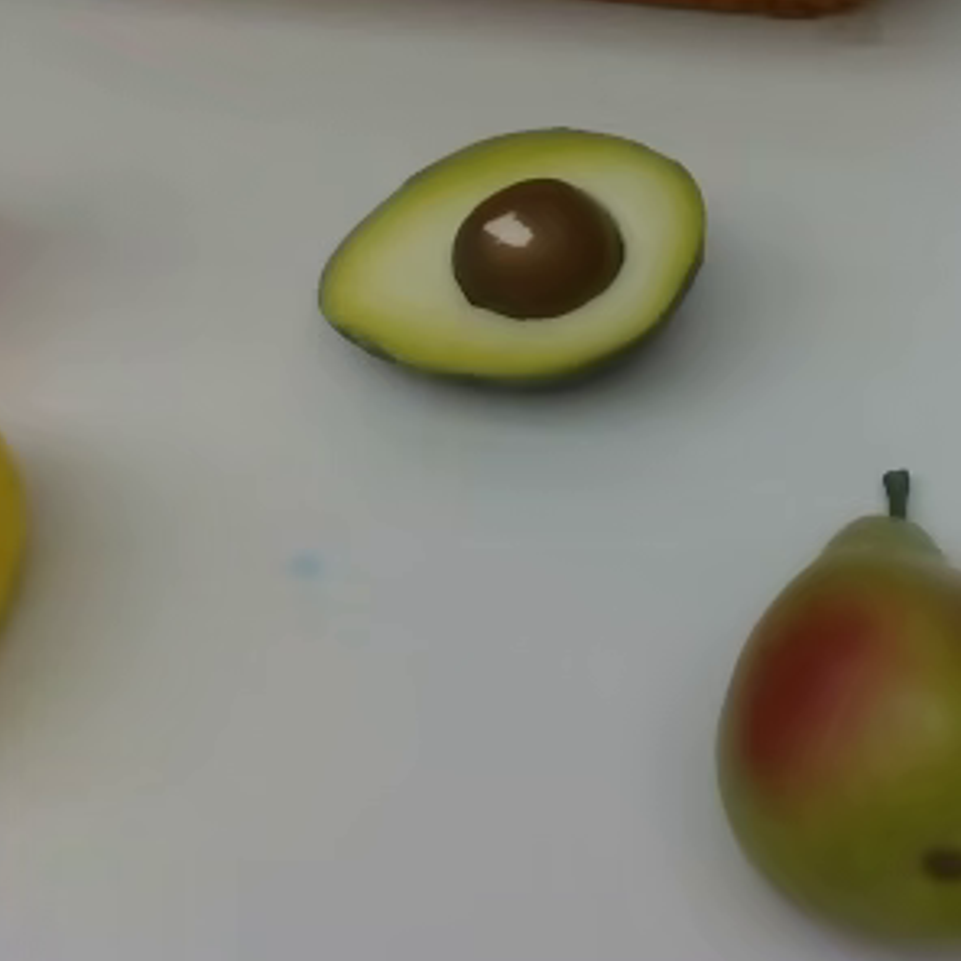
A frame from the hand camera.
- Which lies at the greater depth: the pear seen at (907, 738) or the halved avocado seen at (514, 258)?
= halved avocado
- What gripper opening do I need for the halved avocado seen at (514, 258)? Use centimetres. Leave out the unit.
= 9.0
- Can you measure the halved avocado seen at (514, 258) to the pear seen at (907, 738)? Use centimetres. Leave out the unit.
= 15.2
